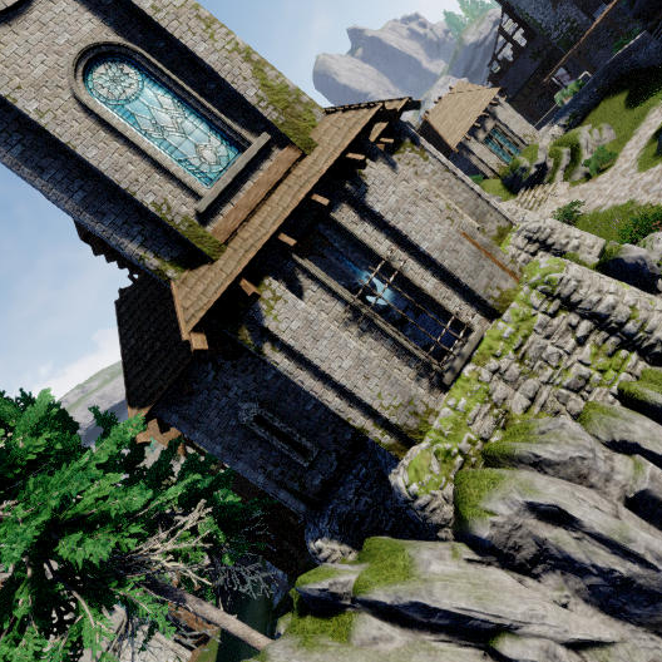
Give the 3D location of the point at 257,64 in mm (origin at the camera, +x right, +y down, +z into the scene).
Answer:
(-1800, -6642, 9768)

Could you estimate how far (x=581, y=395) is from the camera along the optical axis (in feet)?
31.3

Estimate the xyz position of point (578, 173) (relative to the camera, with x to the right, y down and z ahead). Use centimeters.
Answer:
(1525, -970, 2314)

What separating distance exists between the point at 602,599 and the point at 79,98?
1456 cm

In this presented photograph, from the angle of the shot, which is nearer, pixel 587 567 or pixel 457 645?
pixel 587 567

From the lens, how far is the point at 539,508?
7.63 metres

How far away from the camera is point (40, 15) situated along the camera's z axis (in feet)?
29.3

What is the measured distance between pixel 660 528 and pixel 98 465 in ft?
38.6

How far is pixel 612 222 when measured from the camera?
1650 centimetres

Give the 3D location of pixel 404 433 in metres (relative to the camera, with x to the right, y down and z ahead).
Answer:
(1.76, 2.38, 9.49)

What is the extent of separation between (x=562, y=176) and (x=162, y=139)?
24702 mm

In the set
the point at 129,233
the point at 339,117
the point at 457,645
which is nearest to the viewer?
the point at 457,645

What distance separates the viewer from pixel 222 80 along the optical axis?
911cm

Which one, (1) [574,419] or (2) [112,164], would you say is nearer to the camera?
(2) [112,164]

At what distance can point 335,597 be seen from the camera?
27.4 feet

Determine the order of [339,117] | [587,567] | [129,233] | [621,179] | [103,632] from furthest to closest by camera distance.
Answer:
1. [621,179]
2. [339,117]
3. [129,233]
4. [587,567]
5. [103,632]

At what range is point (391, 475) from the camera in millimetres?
9750

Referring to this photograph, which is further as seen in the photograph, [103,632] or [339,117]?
[339,117]

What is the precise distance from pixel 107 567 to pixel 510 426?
29.7 ft

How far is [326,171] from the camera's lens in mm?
9163

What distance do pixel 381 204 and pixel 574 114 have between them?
32354mm

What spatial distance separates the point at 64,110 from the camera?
8.92m

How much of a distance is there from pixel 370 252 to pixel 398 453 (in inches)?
192
